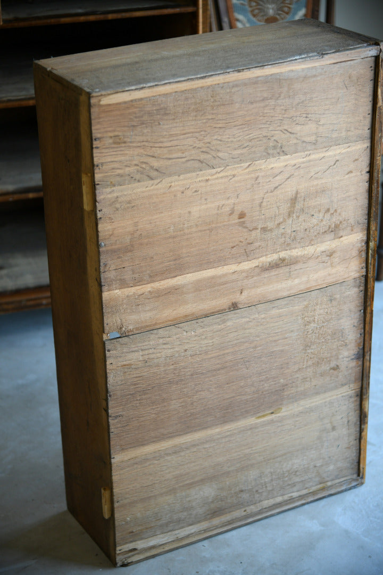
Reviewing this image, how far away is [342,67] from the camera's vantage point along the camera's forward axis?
154cm

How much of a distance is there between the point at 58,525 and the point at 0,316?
4.06 ft

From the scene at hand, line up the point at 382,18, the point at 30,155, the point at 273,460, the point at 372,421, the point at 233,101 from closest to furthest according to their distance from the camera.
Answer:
the point at 233,101 → the point at 273,460 → the point at 372,421 → the point at 30,155 → the point at 382,18

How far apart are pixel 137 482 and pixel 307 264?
0.62 m

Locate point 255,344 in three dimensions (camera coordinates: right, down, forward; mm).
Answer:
(147, 131, 1695)

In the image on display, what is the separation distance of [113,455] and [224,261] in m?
0.48

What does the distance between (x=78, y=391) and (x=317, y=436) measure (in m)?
0.61

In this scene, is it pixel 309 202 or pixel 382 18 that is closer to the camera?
pixel 309 202

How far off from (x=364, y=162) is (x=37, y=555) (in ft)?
3.90

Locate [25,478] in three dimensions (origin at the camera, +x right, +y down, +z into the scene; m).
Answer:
(-0.45, 0.52, 2.03)

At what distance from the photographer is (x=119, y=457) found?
162cm

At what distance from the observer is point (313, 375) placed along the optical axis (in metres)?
1.79

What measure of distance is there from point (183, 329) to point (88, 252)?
28 cm

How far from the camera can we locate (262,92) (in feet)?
4.88

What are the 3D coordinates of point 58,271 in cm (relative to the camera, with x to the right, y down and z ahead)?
(-30, -4, 166)

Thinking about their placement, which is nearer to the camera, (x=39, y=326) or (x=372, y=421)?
(x=372, y=421)

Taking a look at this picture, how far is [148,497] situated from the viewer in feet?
5.52

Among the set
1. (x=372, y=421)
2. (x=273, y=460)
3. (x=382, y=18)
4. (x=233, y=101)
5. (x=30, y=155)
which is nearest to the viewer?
(x=233, y=101)

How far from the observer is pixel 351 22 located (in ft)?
10.6

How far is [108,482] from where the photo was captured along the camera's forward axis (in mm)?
1637

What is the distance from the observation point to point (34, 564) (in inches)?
67.8

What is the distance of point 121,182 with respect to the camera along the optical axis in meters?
1.42

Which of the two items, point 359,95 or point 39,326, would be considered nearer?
point 359,95
